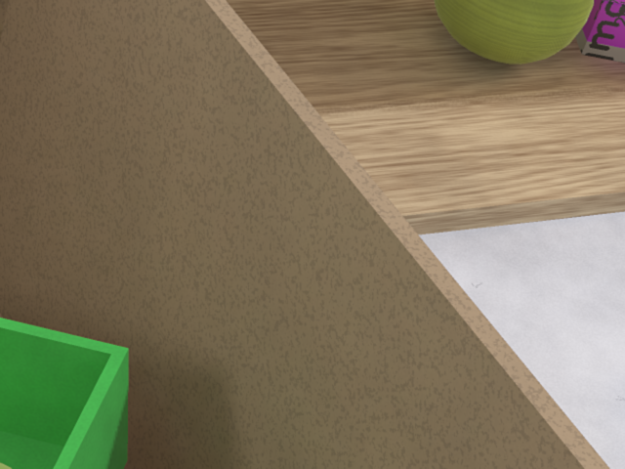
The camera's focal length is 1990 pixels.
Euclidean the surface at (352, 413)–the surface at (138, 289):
11 centimetres
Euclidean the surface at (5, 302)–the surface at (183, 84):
15 centimetres
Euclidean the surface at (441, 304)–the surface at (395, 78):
40 centimetres
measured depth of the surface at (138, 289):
59 centimetres
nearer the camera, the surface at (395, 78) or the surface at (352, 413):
the surface at (352, 413)
